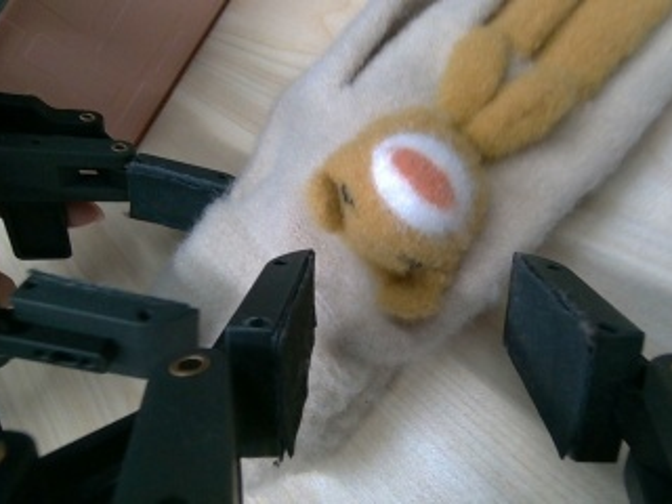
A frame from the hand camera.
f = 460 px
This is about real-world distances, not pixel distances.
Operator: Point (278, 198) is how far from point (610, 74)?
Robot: Close to 9.3 cm.
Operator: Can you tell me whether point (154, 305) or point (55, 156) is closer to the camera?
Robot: Point (154, 305) is in front.
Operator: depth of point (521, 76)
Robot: Estimated at 10.8 cm.
